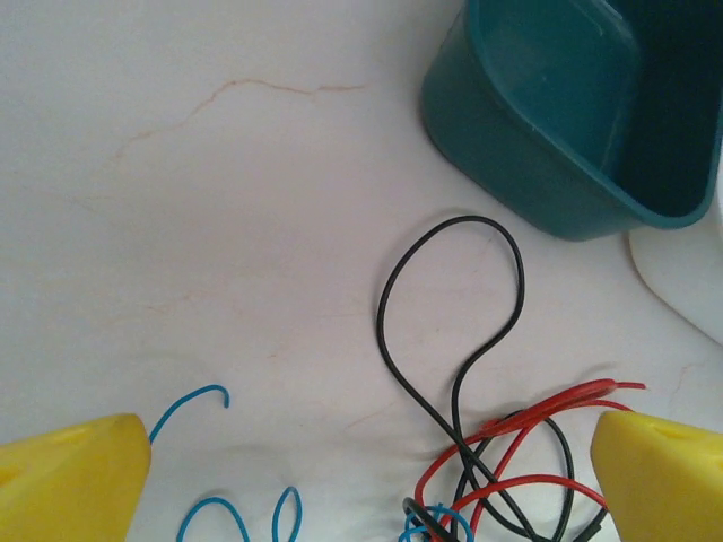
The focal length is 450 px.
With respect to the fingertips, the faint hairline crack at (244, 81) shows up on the left side of the frame.
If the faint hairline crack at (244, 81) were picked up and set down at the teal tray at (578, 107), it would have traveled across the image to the right.
